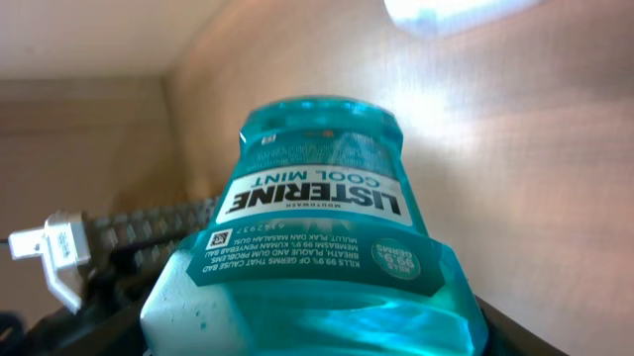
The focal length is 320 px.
Q1. How far into the scene is the surface at (41, 61), counting from the camera? (in millimetres) No need to be exact. Number only.
A1. 592

Q2. depth from camera for the surface at (573, 133)
(in millimetres) No need to be exact. Number only.
A2. 217

Q3. Is the surface at (104, 238) further back in the scene than the surface at (174, 158)? Answer yes or no.
A3. No.

Q4. If you measured straight from the surface at (313, 60) to the surface at (104, 238) with a ruler, what would you get? (in millimetres) No need to be exact. Number only.
A4. 362

